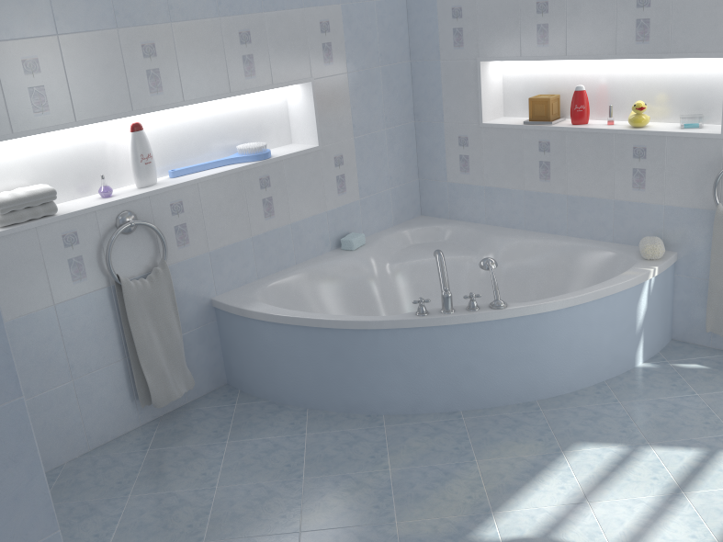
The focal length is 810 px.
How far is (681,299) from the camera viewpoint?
12.6 ft

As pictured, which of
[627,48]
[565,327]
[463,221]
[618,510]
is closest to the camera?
[618,510]

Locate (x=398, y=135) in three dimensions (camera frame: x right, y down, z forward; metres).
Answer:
(0.21, -0.76, 4.57)

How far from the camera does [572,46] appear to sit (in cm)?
386

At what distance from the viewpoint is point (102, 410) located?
3.47m

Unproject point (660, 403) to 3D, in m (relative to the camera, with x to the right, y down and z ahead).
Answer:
(1.25, 0.55, 3.37)

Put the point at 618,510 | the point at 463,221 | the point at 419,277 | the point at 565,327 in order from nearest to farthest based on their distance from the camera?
the point at 618,510, the point at 565,327, the point at 419,277, the point at 463,221

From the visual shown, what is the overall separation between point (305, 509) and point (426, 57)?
103 inches

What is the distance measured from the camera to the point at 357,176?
14.4ft

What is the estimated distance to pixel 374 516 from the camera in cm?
282

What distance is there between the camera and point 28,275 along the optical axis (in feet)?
10.3

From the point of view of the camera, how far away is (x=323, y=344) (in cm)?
347

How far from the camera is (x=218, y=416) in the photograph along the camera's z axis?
3633 mm

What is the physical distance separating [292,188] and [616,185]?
1575mm

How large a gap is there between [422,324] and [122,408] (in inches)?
53.3

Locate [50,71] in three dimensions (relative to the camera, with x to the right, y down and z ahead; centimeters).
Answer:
(-116, -75, 309)

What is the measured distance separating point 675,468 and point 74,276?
7.93 feet

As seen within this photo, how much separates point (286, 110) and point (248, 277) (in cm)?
91

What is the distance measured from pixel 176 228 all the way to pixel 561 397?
6.02ft

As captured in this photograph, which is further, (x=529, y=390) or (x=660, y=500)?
(x=529, y=390)

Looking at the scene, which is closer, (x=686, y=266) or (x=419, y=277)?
(x=686, y=266)

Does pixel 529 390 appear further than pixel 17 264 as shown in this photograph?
Yes

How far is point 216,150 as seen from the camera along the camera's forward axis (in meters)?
3.92
